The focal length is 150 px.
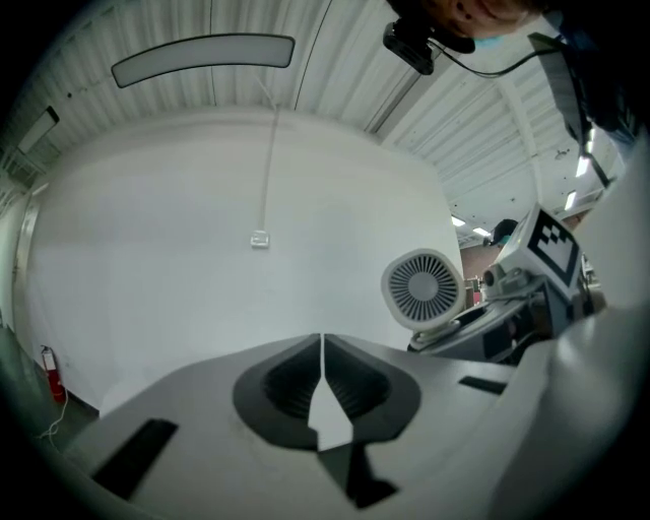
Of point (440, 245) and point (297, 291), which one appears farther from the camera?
point (440, 245)

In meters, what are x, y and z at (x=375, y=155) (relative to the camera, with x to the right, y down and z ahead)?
(0.450, -0.946, 1.201)

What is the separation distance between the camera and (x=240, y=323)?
2.150 ft

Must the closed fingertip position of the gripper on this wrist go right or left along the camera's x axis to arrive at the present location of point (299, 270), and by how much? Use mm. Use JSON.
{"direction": "left", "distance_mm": 148}

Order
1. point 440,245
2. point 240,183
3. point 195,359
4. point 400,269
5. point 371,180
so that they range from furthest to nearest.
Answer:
point 440,245
point 371,180
point 240,183
point 195,359
point 400,269

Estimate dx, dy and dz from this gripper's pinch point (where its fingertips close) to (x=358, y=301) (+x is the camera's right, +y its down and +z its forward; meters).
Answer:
(0.183, 0.191, 0.769)

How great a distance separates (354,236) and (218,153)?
41.15 inches

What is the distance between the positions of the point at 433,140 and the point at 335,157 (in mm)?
1332

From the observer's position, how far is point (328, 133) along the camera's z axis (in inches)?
42.24

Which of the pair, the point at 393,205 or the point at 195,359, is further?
the point at 393,205

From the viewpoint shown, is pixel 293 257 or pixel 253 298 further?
pixel 293 257

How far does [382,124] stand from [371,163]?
55.9 centimetres

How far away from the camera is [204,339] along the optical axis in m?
0.581

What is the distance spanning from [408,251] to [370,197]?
506mm

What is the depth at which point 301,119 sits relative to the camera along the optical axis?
1.017 metres

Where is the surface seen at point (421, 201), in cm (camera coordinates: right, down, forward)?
(94.1, -57.1, 130.3)

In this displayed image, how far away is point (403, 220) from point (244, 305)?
124.9 centimetres

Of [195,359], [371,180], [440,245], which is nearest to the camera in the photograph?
[195,359]

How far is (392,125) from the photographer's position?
109.7cm

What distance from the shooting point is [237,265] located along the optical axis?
2.301ft

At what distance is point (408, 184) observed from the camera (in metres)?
1.283

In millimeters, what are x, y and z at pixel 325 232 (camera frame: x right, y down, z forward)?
(-1, -164, 890)

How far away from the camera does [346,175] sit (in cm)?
103.3

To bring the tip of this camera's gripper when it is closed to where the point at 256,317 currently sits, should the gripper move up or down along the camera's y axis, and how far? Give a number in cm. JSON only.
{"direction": "down", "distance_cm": 22.8}

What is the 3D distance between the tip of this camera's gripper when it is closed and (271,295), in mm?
691

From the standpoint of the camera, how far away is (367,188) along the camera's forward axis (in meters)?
1.073

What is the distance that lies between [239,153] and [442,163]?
2379mm
